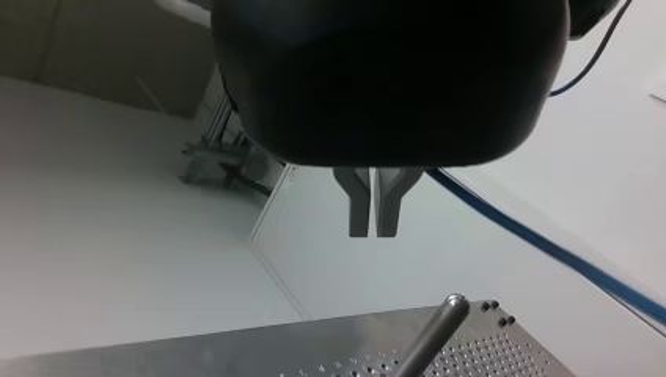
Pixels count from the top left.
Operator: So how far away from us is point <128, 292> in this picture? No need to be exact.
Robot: ~4 feet
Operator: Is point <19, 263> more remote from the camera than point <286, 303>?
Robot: No
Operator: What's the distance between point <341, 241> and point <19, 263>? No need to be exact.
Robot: ~3 feet
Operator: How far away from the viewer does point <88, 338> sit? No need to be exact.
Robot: ~4 feet
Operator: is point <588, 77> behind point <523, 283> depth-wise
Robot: Yes
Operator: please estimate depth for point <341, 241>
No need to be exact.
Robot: ~5 feet
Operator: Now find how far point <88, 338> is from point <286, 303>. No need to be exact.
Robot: ~2 feet
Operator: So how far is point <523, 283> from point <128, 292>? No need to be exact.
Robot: ~3 feet
